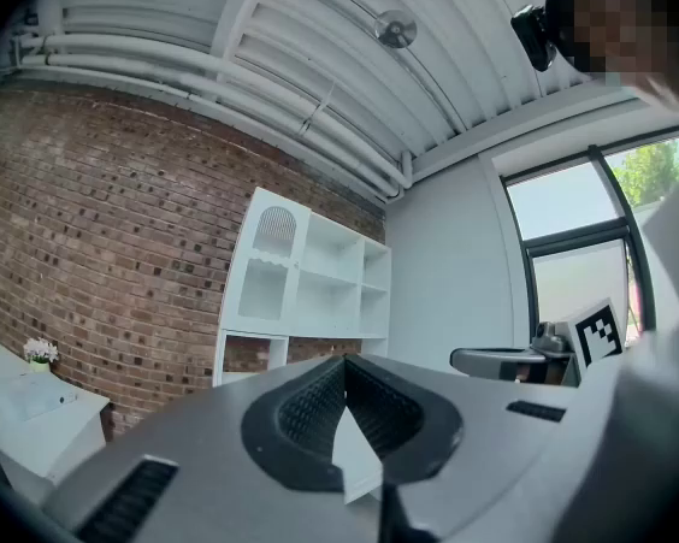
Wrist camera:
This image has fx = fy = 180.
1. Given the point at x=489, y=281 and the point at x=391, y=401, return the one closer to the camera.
point at x=391, y=401
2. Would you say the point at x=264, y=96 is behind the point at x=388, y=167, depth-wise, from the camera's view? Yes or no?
No.
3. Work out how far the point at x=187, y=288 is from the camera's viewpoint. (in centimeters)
76.8
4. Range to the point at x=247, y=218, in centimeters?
71.3
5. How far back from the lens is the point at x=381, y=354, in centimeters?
117.1
